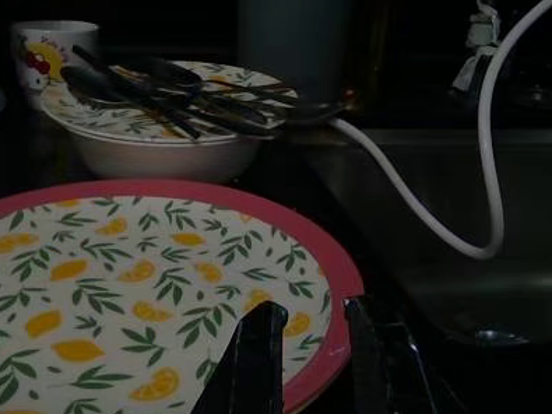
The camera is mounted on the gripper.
Operator: how far the plate at column 94, row 322 from the spot at pixel column 52, row 283
Say it as you would aloud.
Robot: Four centimetres.
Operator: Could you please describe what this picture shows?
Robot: A dimly lit kitchen counter beside a sink holds a pink-rimmed plate with a lemon and leaf pattern, a bowl topped with a patterned plate and utensils, and a mug, with a white hose hanging over the sink.
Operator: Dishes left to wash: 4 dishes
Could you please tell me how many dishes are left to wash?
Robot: 4 dishes
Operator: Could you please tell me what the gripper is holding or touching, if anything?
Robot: The gripper doesn't appear to be holding anything, though its fingers are at the edge of the pink-rimmed plate.
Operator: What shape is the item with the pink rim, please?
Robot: Round
